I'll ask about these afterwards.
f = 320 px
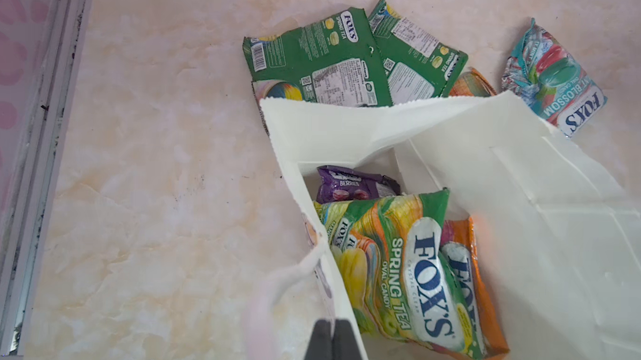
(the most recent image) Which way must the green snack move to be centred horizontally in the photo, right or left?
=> left
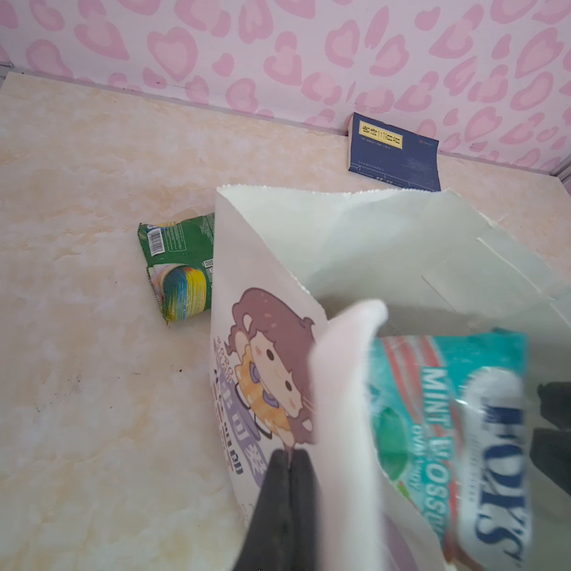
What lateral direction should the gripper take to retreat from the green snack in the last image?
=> right
